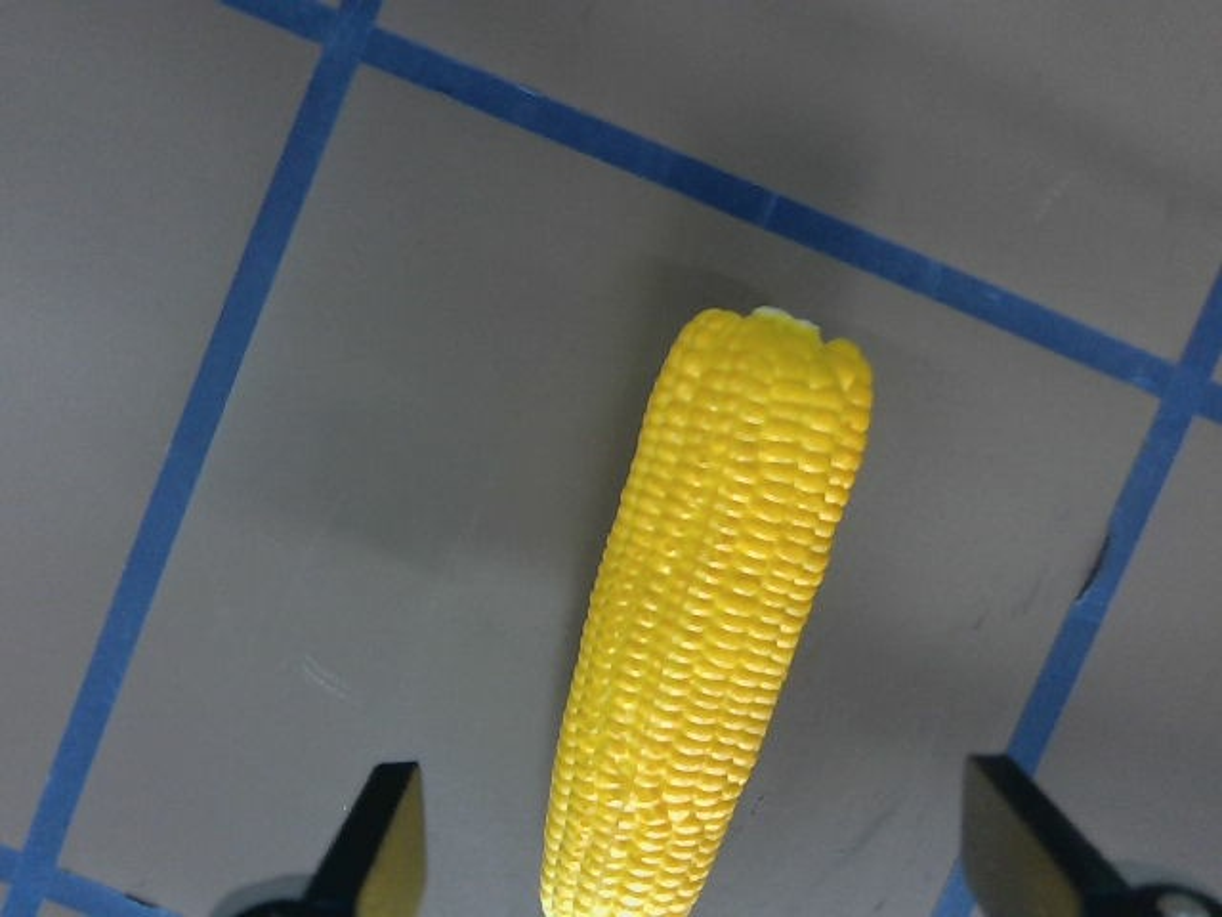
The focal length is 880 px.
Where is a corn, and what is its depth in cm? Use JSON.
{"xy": [736, 575], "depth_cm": 19.3}
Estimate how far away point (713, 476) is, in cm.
19.2
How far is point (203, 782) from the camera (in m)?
0.238
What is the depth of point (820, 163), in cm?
22.9
